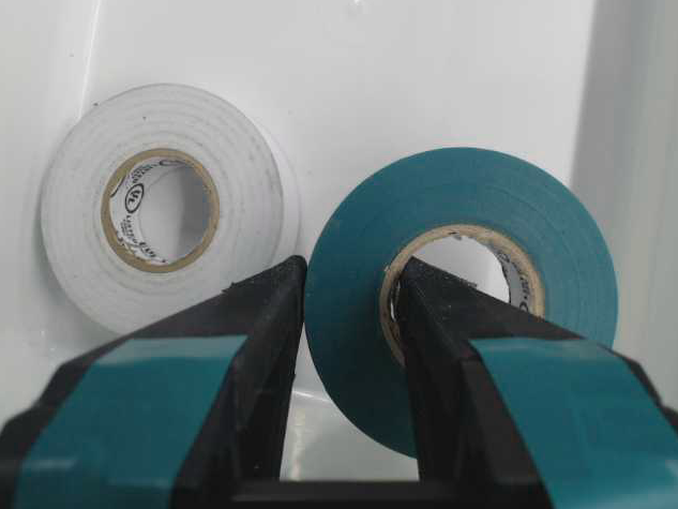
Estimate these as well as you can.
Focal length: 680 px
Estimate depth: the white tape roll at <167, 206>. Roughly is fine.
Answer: Maybe 0.22 metres.
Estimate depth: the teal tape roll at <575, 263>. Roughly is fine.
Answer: Maybe 0.14 metres.
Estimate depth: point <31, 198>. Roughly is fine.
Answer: Maybe 0.22 metres.
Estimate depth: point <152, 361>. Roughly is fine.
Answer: Maybe 0.10 metres.
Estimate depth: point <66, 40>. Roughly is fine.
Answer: Maybe 0.22 metres.
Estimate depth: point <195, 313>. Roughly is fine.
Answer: Maybe 0.12 metres.
